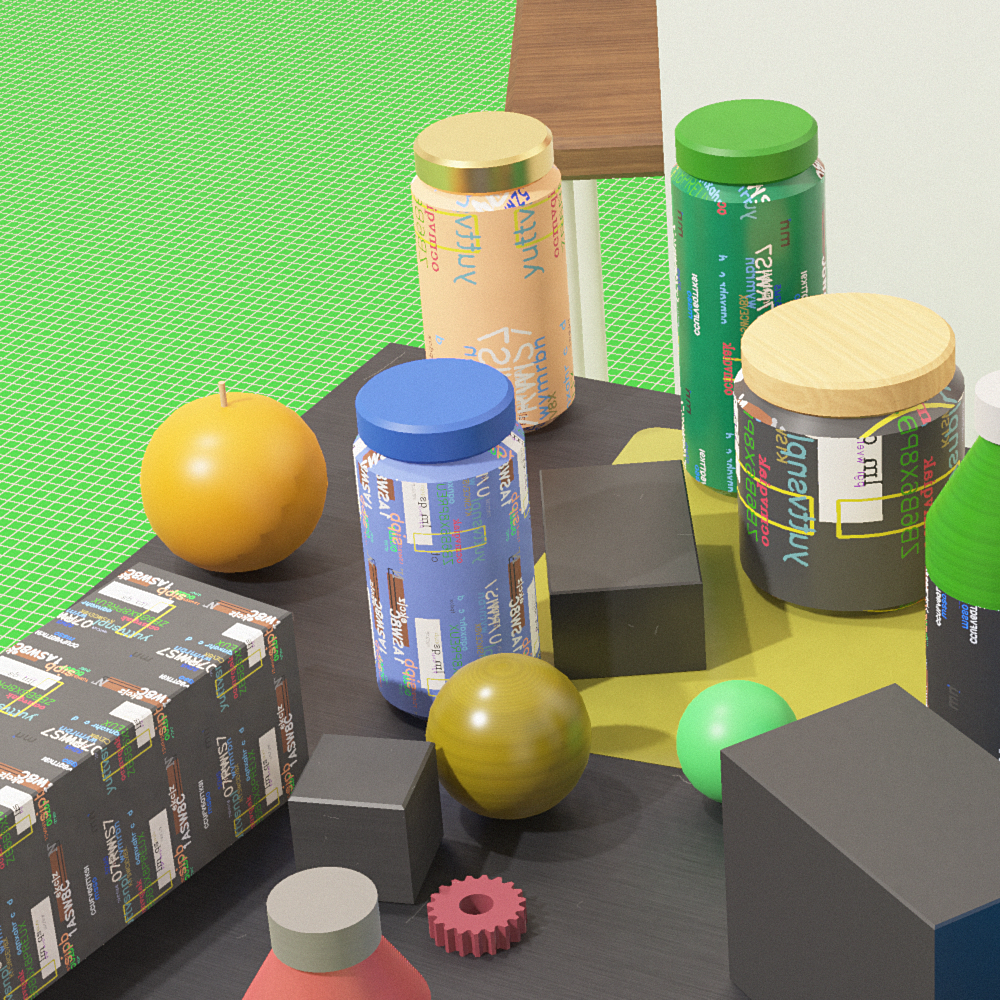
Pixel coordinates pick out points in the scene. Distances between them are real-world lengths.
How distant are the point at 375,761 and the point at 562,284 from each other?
324mm

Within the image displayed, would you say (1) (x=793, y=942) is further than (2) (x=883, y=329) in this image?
No

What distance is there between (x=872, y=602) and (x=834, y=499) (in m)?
0.046

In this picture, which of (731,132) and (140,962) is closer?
(140,962)

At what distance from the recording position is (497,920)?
1019mm

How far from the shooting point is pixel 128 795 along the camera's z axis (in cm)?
102.9

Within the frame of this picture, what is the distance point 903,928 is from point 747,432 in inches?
12.58

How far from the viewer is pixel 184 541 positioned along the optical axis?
4.001 feet

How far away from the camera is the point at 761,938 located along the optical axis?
0.969 metres

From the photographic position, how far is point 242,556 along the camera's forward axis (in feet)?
4.003

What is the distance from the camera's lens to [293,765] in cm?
110.1

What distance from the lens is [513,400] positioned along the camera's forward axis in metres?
1.099

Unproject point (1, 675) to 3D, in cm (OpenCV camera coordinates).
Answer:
(-16.7, 5.9, 105.4)

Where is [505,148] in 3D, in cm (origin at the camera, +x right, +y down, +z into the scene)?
(0.2, -14.3, 128.0)

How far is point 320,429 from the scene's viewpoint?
1.350 meters

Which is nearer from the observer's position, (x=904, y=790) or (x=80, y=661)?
(x=904, y=790)

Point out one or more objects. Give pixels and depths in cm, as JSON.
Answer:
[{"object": "cube", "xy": [369, 811], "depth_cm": 102.9}]

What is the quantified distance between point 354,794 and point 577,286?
41.07 inches
